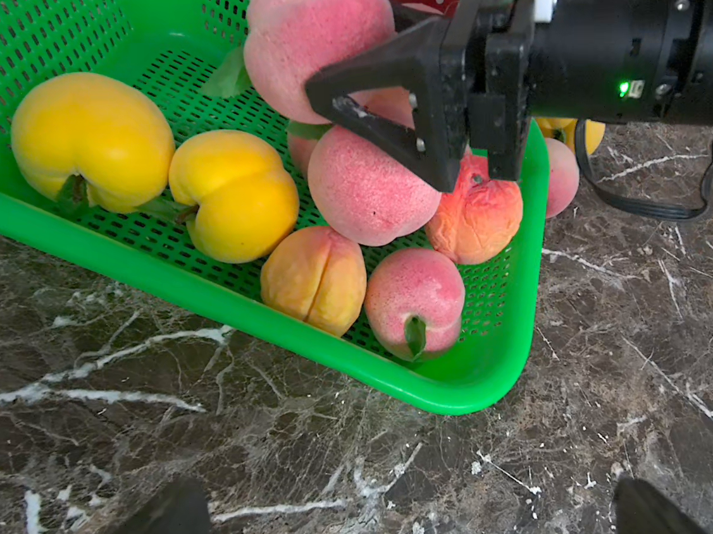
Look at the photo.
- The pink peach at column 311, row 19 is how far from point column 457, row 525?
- 31.8 cm.
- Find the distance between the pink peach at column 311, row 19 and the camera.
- 19.3 cm.
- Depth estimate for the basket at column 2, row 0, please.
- 26.0 cm.
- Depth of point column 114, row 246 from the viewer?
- 21.8 cm.
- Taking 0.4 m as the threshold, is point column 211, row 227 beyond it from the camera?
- No.
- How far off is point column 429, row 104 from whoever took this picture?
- 16.0 cm.
